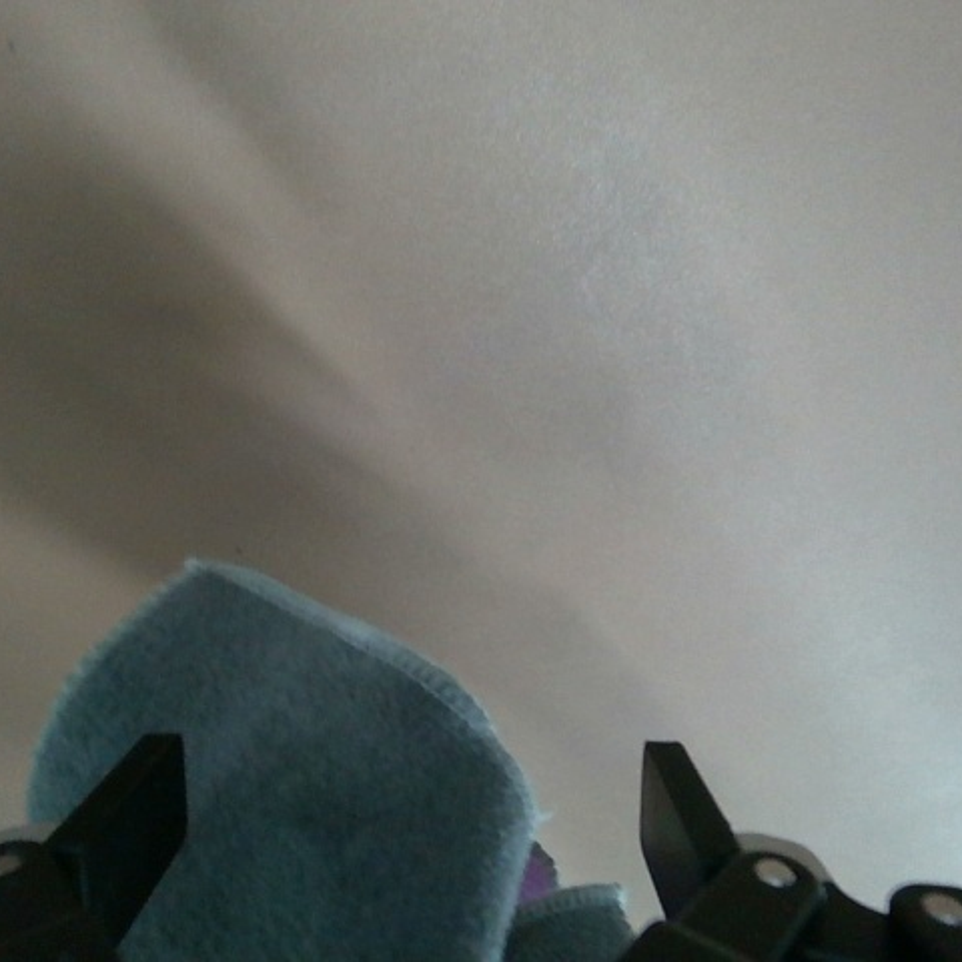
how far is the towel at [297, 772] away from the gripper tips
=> Around 2.8 cm.
